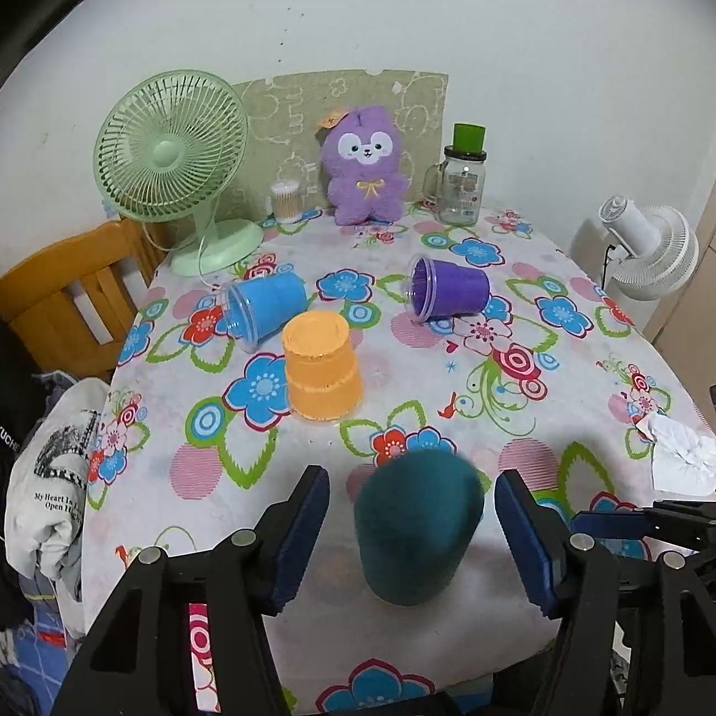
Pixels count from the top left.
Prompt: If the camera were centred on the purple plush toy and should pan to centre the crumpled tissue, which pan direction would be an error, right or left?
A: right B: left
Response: B: left

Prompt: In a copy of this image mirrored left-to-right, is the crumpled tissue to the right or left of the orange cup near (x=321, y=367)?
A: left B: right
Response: A: left

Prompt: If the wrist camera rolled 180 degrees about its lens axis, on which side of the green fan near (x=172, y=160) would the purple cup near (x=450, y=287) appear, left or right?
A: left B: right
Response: A: left

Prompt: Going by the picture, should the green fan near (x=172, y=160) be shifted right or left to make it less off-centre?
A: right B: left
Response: A: right

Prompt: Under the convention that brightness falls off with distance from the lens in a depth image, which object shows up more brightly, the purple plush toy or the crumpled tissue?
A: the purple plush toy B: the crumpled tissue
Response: B: the crumpled tissue

